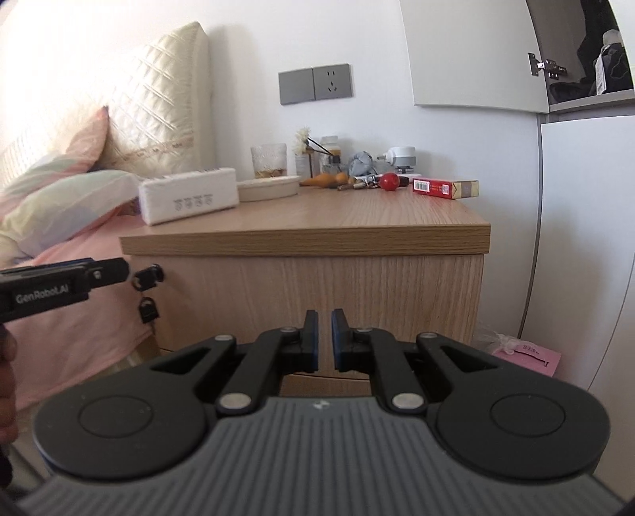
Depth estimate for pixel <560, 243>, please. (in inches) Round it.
20
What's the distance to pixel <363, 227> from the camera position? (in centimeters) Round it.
23
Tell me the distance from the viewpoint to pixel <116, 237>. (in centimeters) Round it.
41
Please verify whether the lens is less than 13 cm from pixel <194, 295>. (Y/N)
N
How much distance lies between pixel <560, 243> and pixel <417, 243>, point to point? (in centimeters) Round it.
53
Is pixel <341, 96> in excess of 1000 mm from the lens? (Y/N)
N
